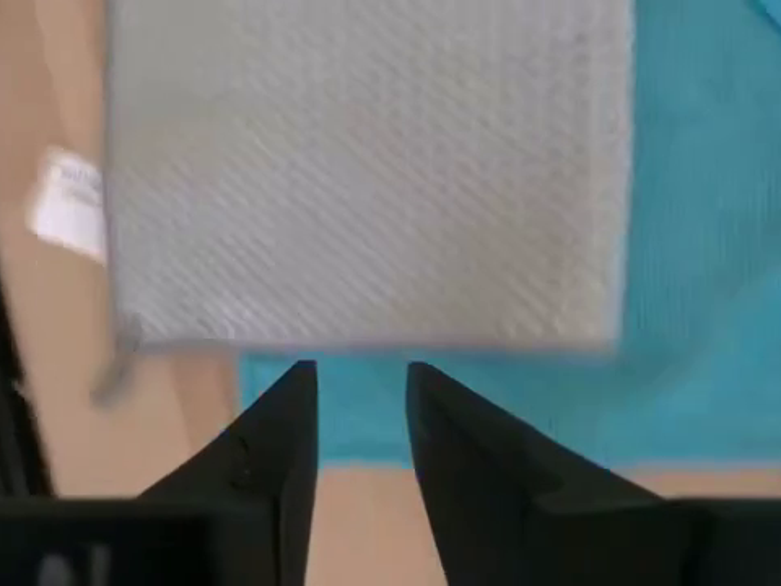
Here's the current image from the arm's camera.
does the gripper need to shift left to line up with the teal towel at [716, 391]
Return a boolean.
false
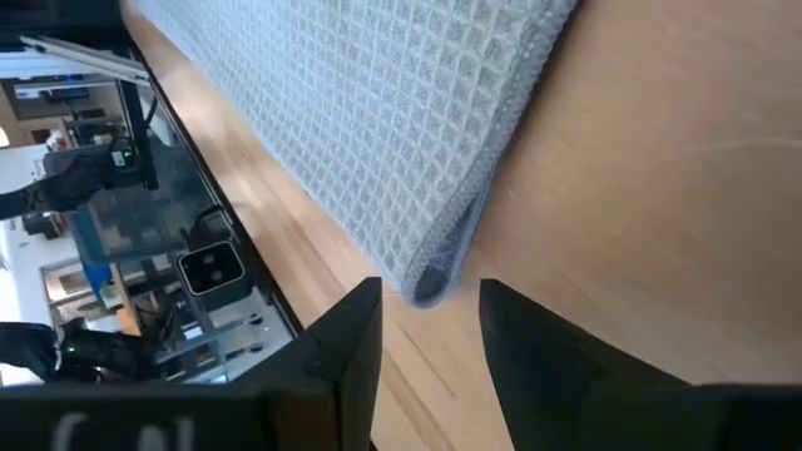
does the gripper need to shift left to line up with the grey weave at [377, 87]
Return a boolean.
true
